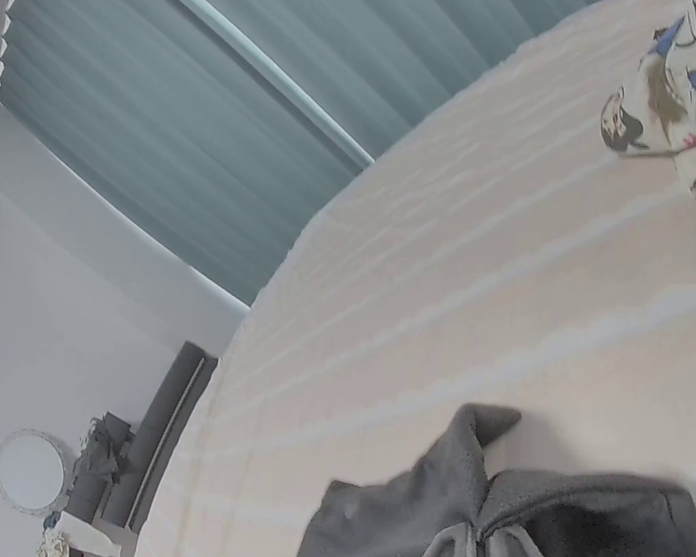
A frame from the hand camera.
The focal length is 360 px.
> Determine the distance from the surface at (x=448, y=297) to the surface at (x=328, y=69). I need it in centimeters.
approx 147.9 centimeters
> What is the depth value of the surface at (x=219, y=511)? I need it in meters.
Close to 0.402 meters.
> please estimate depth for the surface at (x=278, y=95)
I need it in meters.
Estimated at 1.604 meters.
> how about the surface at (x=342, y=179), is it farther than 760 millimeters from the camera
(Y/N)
Y
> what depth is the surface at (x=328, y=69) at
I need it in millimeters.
1446 millimeters, roughly.
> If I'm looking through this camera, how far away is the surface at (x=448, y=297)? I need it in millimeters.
Approximately 266 millimeters.
